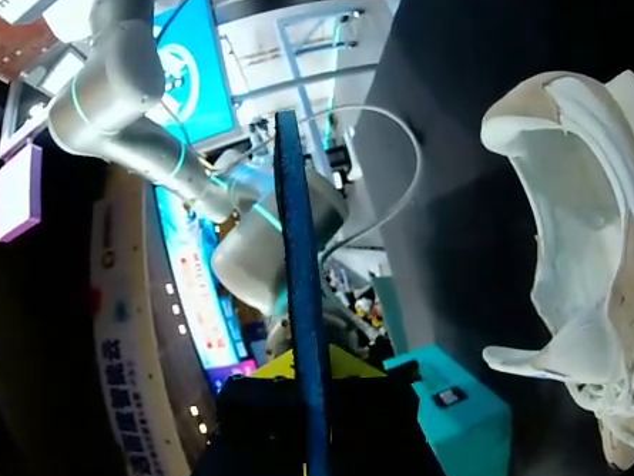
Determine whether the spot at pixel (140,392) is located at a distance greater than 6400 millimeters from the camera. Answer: No
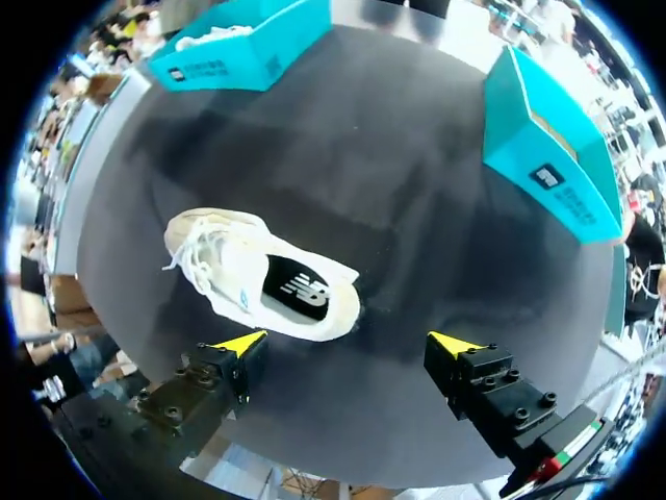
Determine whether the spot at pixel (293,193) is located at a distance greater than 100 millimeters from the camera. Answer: Yes
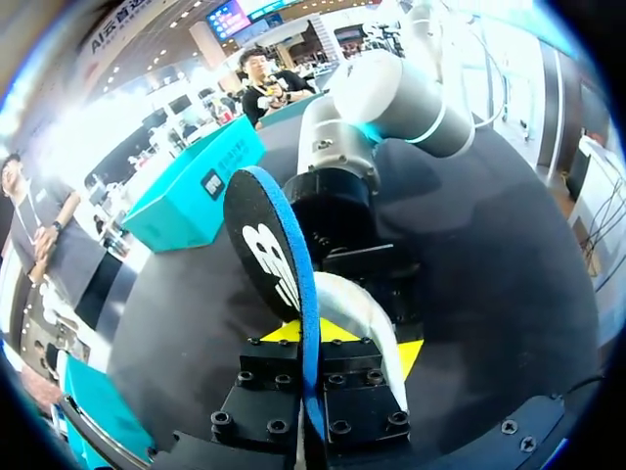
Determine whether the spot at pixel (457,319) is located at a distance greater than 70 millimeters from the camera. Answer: Yes
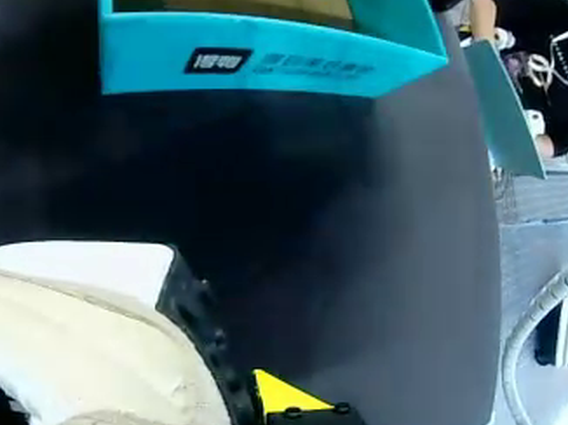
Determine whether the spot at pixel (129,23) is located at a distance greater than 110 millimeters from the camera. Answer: Yes
